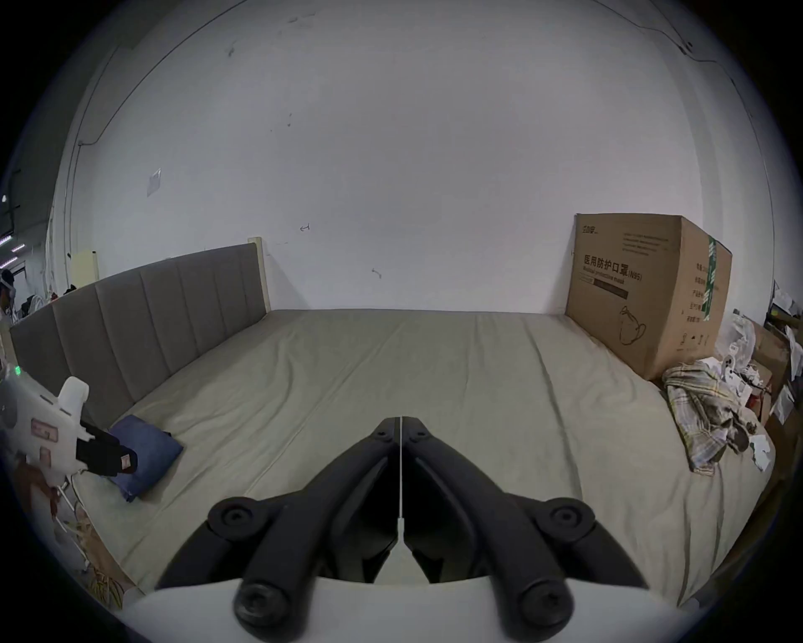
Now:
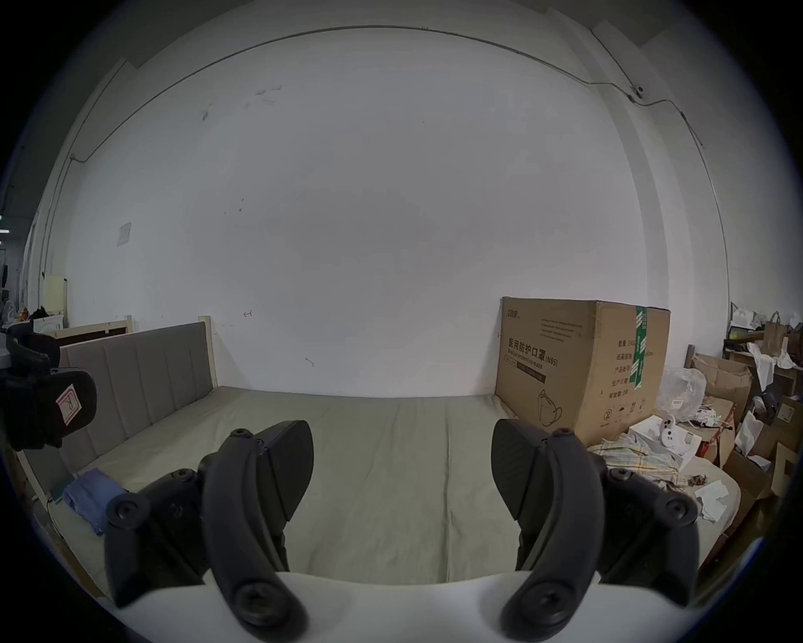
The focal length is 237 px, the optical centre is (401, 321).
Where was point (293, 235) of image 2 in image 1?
[353, 142]
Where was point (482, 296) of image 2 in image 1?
[557, 210]
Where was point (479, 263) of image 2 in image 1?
[554, 175]
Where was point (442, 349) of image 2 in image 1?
[517, 261]
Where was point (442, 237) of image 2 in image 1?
[515, 146]
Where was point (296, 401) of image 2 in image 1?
[363, 316]
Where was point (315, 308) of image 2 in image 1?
[382, 215]
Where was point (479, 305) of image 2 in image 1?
[554, 219]
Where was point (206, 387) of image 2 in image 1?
[259, 312]
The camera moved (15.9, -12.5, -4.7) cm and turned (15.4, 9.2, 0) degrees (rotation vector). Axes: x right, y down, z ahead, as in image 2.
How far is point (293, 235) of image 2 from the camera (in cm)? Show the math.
Match in image 1: (353, 142)
Lens distortion: too large to triangulate
Depth by eye ~ 100.2 cm
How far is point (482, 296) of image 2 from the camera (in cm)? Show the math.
Match in image 1: (557, 210)
Lens distortion: too large to triangulate
Depth by eye ~ 109.3 cm
